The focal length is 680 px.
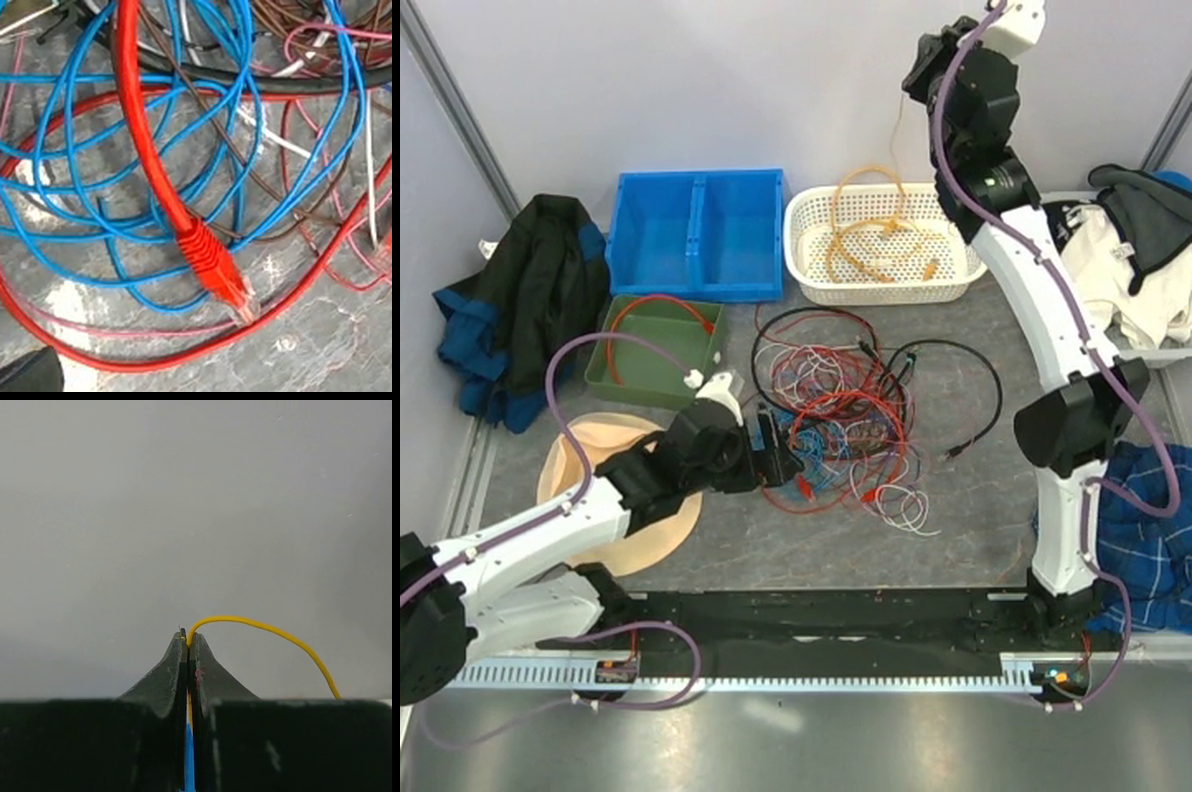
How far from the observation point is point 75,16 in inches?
7.71

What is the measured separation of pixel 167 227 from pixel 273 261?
5.1 centimetres

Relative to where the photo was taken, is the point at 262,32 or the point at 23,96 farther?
the point at 262,32

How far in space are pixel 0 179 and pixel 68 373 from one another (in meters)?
0.068

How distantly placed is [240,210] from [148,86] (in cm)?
5.6

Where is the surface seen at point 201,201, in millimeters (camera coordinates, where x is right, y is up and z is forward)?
(2, -3, 241)

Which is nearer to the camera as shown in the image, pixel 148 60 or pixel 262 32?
pixel 148 60

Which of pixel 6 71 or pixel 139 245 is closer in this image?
pixel 6 71

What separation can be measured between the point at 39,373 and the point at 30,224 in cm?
8.5

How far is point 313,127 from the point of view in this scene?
0.849ft

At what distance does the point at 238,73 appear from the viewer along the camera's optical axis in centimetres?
22.9

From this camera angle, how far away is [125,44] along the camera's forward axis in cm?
19.6

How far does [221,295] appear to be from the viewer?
0.230 meters

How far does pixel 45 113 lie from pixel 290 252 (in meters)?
0.110

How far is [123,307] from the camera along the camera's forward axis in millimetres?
229

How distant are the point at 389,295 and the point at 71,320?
0.141 m

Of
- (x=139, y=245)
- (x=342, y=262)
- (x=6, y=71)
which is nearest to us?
(x=6, y=71)

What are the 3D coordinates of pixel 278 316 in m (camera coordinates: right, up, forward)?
(0.032, -0.047, 0.261)

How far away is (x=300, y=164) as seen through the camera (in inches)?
10.20

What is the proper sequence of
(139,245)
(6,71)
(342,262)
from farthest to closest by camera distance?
(342,262) → (139,245) → (6,71)

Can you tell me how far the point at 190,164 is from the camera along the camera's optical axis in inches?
9.31

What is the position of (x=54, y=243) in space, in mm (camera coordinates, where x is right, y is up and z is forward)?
(-44, -15, 217)

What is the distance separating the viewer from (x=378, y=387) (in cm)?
29.0
